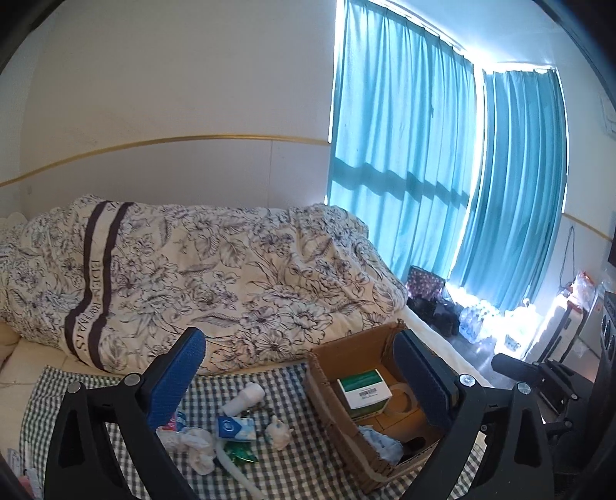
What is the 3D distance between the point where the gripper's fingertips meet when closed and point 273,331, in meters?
0.45

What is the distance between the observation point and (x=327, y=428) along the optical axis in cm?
36.5

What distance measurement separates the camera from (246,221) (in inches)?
31.16

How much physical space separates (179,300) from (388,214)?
4.710 feet

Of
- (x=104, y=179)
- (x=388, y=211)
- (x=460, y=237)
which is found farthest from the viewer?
(x=460, y=237)

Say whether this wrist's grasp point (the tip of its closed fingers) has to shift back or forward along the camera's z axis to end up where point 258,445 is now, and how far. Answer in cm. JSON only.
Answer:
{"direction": "forward", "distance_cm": 22.1}

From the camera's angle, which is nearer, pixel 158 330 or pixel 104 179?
pixel 158 330

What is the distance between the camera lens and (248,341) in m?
0.52

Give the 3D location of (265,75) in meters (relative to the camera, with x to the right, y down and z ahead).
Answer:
(-0.172, -0.966, 0.925)

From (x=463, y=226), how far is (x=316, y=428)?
226.0 centimetres

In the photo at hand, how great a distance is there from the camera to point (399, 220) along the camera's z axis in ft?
5.28

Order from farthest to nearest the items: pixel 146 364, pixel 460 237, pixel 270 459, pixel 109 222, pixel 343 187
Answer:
pixel 460 237 > pixel 343 187 > pixel 109 222 > pixel 146 364 > pixel 270 459

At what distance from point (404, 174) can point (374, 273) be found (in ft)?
3.68

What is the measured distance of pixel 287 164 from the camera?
1.17 meters

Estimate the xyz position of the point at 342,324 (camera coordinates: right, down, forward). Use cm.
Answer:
(11.3, 15.5, 58.6)

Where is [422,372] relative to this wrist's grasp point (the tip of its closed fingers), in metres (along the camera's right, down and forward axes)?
(0.052, 0.011, -0.048)

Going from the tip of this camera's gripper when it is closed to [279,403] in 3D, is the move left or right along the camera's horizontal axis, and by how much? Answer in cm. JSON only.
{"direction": "left", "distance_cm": 4.1}

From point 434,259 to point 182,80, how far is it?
2340 mm

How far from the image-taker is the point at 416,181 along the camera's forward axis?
1.52 meters

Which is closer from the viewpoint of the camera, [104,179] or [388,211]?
[104,179]

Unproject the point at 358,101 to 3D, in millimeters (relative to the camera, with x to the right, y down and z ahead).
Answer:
(367, -993, 1168)

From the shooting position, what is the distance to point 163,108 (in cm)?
84.7

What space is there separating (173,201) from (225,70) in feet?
2.42

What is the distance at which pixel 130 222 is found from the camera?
673mm

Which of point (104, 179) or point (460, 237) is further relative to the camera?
point (460, 237)

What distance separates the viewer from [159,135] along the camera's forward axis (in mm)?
904

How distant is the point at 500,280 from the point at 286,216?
202.7cm
